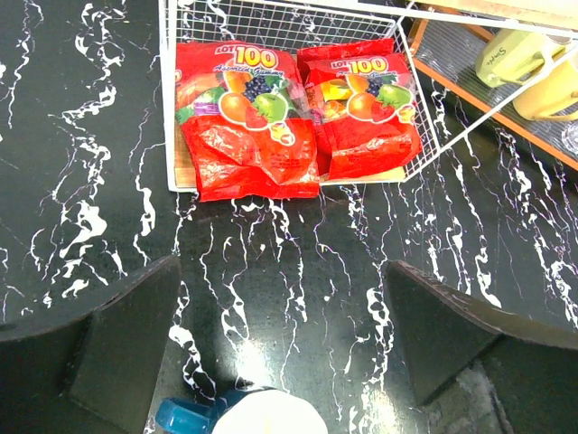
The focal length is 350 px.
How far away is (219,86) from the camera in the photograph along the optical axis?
0.353m

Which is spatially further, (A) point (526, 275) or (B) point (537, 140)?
(B) point (537, 140)

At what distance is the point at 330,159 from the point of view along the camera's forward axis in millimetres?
371

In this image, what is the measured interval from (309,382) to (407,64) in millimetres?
394

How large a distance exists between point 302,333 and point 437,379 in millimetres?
277

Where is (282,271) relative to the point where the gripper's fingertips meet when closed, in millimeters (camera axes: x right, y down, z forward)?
(-7, 37, 235)

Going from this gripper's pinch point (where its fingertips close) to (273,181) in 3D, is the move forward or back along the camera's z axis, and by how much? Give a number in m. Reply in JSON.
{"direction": "forward", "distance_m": 0.206}

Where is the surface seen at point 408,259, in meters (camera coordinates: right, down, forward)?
(0.148, 0.048, 0.438)

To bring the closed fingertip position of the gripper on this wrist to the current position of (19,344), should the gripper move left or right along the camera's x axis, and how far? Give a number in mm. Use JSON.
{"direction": "left", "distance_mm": 43}

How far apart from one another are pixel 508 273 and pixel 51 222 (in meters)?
0.550

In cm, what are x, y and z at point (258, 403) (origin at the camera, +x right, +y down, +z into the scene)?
(-2.1, 12.1, 23.0)

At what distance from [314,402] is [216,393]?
9.8cm

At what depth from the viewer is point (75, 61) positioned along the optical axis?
39.5 centimetres

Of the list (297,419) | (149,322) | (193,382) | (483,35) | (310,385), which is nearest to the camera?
(149,322)

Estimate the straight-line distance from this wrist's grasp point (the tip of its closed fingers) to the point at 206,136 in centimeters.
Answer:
22.7

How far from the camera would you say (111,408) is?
0.291 feet

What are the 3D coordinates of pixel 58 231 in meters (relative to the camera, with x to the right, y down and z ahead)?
(-0.221, 0.010, 0.332)

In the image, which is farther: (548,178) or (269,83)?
(548,178)

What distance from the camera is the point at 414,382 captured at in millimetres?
119

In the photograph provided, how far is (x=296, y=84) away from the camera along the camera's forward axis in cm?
38.7

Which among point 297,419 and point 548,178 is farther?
point 548,178

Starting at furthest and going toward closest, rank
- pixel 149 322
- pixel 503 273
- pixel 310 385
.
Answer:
1. pixel 503 273
2. pixel 310 385
3. pixel 149 322

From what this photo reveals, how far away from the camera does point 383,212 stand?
1.477 ft

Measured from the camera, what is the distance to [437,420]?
4.00 inches

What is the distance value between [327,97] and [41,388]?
15.00 inches

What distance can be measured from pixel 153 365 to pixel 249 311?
24.7cm

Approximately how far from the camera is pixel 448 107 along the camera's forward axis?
0.557 meters
